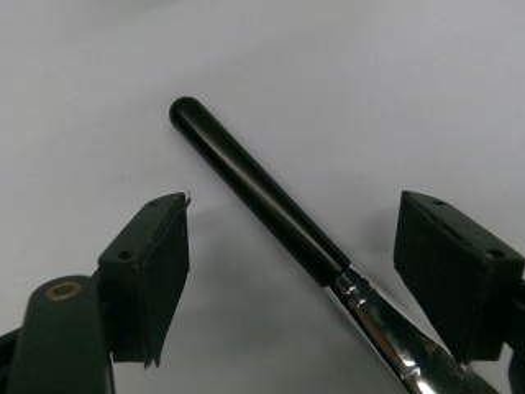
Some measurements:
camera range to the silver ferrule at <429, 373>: 9 cm
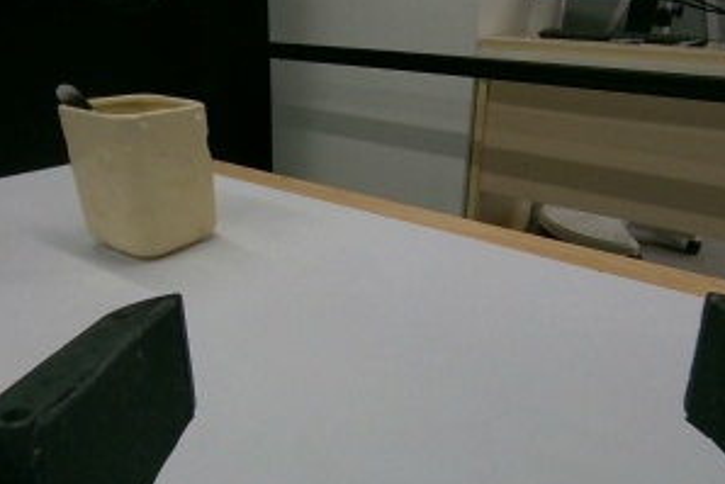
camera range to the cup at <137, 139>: 36 cm
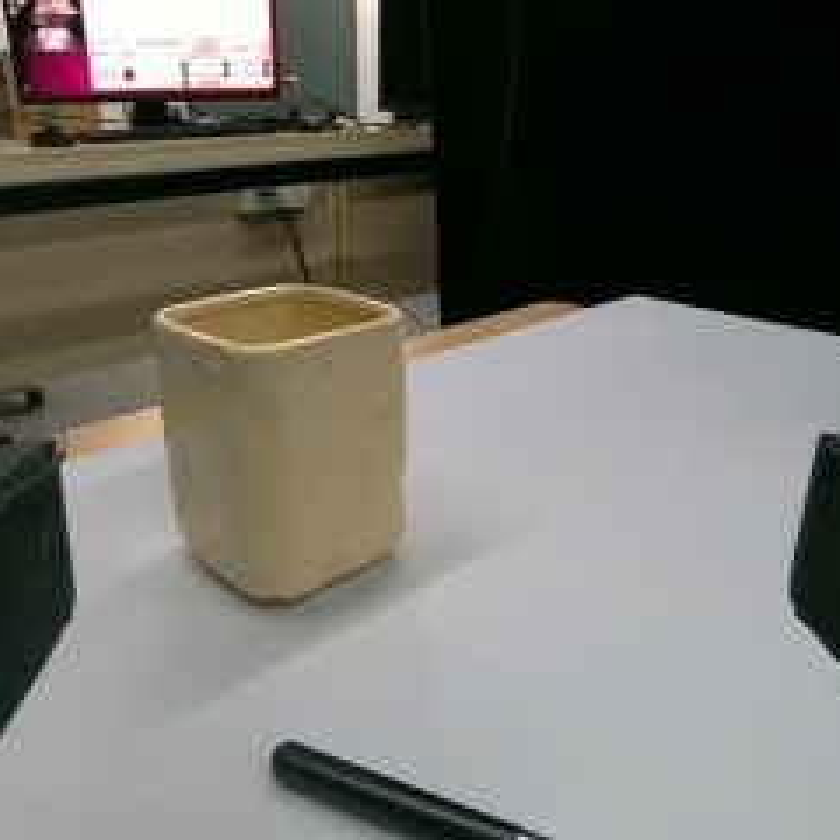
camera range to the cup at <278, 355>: 26 cm
